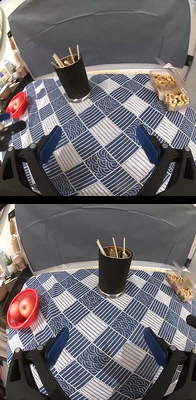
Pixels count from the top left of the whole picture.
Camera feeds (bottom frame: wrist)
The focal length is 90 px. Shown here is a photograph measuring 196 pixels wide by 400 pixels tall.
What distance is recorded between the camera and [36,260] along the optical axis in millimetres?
418

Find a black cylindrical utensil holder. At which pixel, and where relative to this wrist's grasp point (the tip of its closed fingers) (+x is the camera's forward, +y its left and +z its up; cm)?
[114,273], offset (12.8, -3.5, 12.0)

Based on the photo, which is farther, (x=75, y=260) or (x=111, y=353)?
(x=75, y=260)

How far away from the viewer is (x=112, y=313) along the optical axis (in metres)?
0.33

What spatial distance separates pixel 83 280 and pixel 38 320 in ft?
0.86

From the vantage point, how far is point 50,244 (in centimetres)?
35.3

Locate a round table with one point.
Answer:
(136, 268)

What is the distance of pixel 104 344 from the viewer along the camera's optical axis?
282 mm

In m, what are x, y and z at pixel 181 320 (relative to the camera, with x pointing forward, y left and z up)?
(0.292, -0.387, -0.084)

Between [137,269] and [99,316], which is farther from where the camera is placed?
[137,269]

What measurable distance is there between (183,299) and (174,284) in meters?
0.10

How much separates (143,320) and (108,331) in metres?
0.14

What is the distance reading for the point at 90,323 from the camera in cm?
31.4

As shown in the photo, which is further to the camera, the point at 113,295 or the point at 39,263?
the point at 39,263

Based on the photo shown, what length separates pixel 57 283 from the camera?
39.1 centimetres

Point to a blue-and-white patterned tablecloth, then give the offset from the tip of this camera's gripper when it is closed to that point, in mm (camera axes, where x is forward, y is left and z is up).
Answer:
(106,321), offset (186, -19, -33)

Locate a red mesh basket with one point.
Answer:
[16, 323]

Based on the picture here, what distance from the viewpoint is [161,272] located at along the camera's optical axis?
1.408ft

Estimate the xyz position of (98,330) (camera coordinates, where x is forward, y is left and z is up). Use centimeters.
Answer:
(30.3, -0.1, -9.7)

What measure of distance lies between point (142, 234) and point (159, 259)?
241 millimetres

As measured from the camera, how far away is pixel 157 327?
0.969 feet

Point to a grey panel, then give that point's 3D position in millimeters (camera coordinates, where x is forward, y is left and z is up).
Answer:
[106, 226], at (308, -29, 335)
